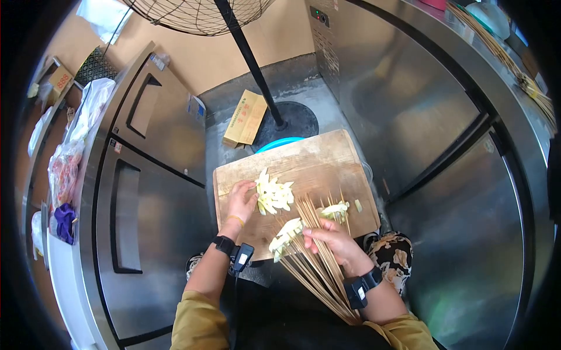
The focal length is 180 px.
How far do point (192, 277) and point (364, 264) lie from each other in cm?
34.2

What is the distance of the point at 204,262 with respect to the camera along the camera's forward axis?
0.316 metres

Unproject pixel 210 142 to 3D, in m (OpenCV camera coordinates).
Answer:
(-0.573, -0.273, 1.228)

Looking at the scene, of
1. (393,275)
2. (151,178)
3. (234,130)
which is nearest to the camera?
(393,275)

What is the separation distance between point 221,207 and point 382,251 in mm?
501

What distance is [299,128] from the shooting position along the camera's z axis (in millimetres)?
1011

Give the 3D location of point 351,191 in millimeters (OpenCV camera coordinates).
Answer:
(186, 36, 500)

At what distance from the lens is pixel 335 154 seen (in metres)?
0.545

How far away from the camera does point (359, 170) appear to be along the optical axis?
1.682ft

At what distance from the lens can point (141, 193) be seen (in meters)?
0.428

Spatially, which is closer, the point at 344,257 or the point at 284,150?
the point at 344,257

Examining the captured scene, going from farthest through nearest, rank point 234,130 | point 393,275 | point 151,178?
point 234,130, point 151,178, point 393,275

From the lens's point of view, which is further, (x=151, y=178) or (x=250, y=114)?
(x=250, y=114)

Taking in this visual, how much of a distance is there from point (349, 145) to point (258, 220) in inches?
14.42

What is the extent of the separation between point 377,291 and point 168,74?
1.165 metres

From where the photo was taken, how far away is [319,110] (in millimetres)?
1102

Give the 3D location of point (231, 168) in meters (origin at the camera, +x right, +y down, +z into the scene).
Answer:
(-0.195, -0.039, 0.606)

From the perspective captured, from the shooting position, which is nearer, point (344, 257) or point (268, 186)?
point (344, 257)

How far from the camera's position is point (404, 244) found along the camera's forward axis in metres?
0.321

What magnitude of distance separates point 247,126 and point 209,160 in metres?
0.429

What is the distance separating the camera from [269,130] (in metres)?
1.039

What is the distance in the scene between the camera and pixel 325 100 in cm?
113.2

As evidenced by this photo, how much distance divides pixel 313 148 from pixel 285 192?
0.169 metres
